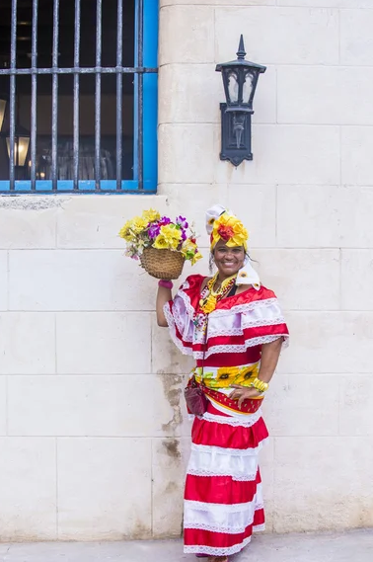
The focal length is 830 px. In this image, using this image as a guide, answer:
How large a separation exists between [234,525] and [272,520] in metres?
0.57

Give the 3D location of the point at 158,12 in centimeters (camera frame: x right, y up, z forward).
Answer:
(-16, 154, 475)

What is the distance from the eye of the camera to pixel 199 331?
4.16 metres

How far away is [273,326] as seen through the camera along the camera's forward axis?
13.2 feet

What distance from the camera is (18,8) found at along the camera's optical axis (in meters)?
5.05

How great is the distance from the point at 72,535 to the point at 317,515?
1369mm

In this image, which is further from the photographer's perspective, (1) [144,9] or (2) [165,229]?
(1) [144,9]

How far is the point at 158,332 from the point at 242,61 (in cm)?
152

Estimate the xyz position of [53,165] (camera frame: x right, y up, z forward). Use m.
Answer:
(-0.76, 0.66, 4.76)

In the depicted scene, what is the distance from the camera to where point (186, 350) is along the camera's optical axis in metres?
4.34

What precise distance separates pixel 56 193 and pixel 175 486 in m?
1.78

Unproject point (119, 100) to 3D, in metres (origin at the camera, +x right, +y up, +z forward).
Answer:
(-0.38, 1.03, 4.72)

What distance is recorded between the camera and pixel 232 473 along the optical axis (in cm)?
413

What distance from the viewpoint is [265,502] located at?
15.2 feet

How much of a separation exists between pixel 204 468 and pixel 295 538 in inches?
32.0

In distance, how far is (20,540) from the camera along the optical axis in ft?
15.1

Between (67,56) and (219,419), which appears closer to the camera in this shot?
(219,419)

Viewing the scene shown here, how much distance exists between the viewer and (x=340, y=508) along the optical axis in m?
4.65

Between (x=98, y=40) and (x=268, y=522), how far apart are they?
289 cm

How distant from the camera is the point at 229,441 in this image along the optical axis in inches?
163

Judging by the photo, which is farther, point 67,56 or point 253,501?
point 67,56
